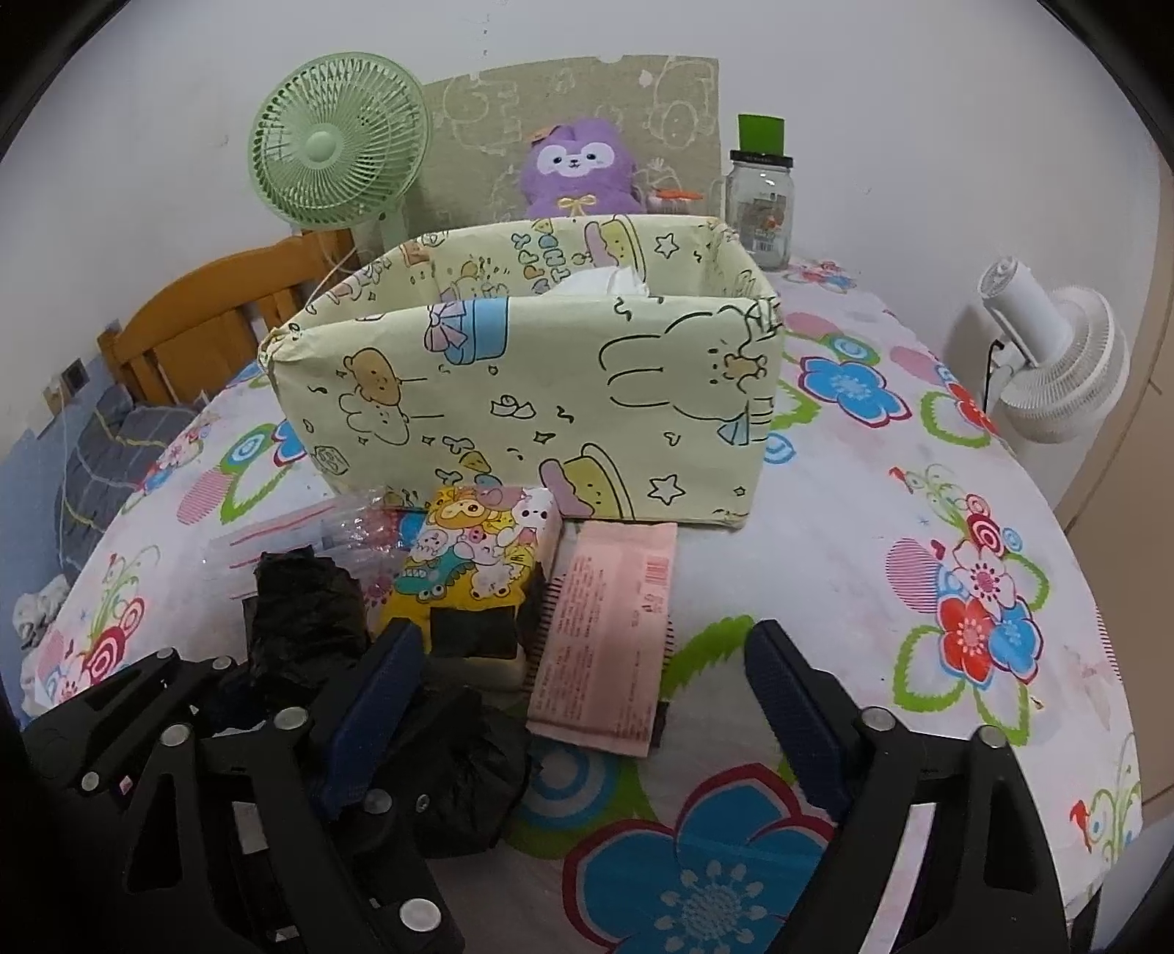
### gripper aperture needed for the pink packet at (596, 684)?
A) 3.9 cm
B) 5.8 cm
A

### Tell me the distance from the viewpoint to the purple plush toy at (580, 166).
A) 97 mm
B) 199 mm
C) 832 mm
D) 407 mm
D

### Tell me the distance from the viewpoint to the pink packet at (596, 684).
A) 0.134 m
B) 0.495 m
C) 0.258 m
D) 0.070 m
A

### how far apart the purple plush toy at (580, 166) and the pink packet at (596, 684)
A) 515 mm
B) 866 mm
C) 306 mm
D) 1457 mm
A

